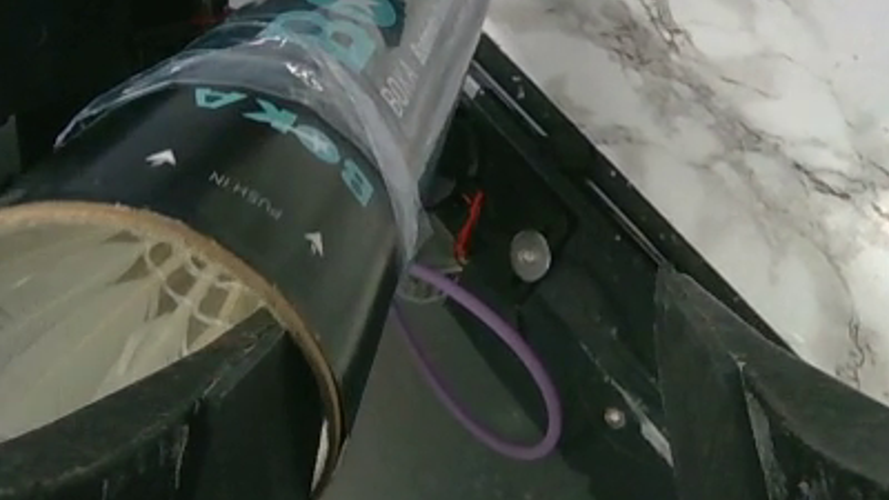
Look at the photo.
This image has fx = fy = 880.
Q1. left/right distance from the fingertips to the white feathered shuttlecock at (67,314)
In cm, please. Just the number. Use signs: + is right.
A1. -6.9

